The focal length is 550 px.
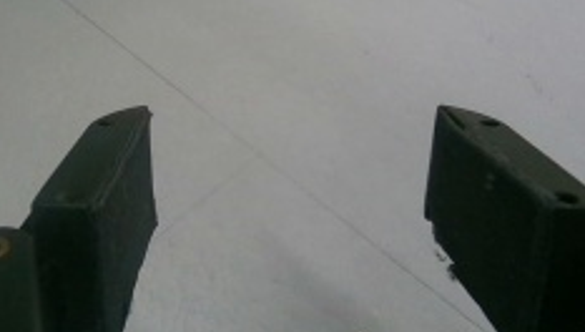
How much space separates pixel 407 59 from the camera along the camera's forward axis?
20.1 centimetres

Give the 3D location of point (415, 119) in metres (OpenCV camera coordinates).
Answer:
(0.040, -0.016, 0.184)

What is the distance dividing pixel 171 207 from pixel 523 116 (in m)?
0.12

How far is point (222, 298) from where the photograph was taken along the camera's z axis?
0.15 metres

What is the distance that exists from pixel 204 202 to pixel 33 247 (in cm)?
10.1

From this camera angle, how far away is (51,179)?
7.4 centimetres

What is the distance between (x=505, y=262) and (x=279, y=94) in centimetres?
12.2

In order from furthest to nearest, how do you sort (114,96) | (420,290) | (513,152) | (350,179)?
(114,96)
(350,179)
(420,290)
(513,152)

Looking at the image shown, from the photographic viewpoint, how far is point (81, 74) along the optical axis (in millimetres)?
202

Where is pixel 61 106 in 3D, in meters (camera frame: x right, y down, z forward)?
(-0.085, -0.022, 0.192)

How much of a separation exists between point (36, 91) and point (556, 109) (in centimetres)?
18.3

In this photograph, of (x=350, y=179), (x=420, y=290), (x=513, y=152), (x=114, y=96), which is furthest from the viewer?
(x=114, y=96)

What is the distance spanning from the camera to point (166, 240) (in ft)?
0.52

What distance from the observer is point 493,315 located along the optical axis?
0.282 ft

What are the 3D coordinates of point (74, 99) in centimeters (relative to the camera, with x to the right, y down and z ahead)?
(-8.1, -2.5, 19.5)

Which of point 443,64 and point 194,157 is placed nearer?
point 194,157

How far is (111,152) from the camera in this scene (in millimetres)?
81

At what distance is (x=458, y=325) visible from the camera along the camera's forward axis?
145mm

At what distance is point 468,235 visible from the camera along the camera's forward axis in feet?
0.30

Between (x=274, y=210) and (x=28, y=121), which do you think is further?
(x=28, y=121)

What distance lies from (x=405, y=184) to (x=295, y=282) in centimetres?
4.6

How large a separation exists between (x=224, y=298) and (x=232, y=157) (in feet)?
0.15

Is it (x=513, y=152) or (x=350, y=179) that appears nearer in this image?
(x=513, y=152)
